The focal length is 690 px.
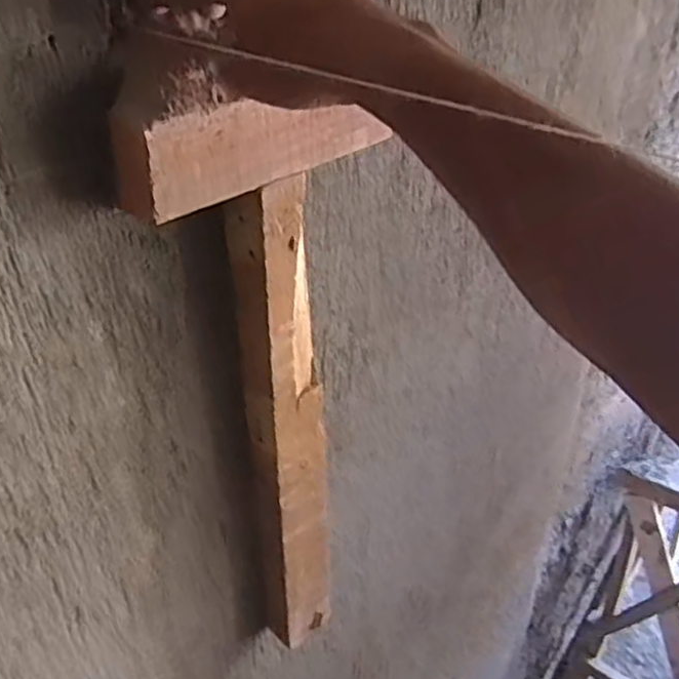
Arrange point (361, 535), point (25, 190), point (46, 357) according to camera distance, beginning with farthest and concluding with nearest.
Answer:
point (361, 535), point (46, 357), point (25, 190)

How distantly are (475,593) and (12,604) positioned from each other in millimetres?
993

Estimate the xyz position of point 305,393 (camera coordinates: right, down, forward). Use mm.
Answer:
(-28, 44, 562)

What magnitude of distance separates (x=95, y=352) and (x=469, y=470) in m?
0.74

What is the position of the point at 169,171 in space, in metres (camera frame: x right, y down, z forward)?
(-0.094, -0.093, 0.384)

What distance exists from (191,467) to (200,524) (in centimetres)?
6.8

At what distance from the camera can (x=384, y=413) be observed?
0.77 meters

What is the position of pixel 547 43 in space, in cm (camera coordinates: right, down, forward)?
(22.4, -31.9, 74.5)

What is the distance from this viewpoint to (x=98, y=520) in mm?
491

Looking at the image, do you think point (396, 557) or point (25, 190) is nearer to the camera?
point (25, 190)

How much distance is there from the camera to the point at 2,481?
417 mm

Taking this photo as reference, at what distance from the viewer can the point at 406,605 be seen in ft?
3.40

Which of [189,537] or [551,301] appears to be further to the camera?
[189,537]

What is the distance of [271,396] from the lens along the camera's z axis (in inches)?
21.12

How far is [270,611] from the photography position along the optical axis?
730 millimetres

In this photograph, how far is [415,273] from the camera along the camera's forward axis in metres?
0.71

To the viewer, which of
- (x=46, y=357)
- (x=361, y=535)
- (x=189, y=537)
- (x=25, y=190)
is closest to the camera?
(x=25, y=190)

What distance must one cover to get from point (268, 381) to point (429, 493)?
0.49m

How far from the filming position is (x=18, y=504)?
43.3 centimetres

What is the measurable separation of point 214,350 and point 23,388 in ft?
0.51

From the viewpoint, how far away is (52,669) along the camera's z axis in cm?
51.1

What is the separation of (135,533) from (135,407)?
4.49 inches
